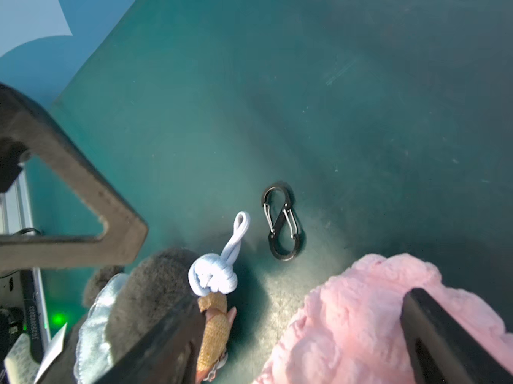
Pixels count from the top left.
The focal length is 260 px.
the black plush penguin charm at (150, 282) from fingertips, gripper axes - Left 7.8cm / down 2.4cm / forward 3.4cm
